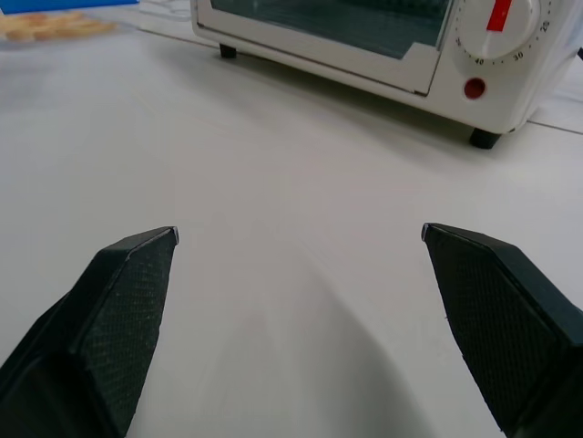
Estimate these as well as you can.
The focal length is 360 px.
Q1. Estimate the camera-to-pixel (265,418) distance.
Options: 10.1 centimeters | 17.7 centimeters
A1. 10.1 centimeters

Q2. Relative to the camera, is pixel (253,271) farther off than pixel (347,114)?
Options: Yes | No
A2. No

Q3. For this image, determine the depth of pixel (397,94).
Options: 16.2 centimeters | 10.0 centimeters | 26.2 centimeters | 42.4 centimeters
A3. 26.2 centimeters

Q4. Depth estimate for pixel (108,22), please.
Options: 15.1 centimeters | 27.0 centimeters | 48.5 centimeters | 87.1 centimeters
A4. 48.5 centimeters

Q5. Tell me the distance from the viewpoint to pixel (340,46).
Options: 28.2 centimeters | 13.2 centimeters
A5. 28.2 centimeters

